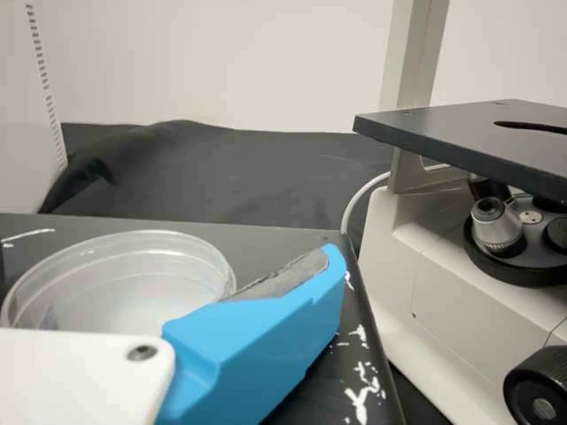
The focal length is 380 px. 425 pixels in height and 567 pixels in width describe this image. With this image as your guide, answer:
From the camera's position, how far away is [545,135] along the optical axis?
228 mm

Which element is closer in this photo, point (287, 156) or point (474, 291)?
point (474, 291)

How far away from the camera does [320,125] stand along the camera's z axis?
3.575ft

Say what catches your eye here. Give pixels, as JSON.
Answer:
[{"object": "clear round plastic petri dish", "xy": [114, 278]}]

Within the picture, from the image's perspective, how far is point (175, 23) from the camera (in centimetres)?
101.0

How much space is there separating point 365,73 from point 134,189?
67.7cm

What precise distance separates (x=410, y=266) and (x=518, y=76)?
34.08 inches

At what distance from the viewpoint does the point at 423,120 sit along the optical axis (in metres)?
0.26

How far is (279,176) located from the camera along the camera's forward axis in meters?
0.73

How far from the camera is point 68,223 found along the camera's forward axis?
0.801 ft

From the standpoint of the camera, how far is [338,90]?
3.425 feet

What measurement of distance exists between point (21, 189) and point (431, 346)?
1.540 feet

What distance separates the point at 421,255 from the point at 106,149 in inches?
22.85

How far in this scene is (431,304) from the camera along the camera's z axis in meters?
0.28

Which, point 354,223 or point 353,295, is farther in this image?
point 354,223

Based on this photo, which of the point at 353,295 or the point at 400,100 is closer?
the point at 353,295

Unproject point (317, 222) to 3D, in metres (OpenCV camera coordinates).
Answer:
(0.049, 0.016, 0.560)

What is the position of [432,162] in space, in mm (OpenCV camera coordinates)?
(121, -40, 316)
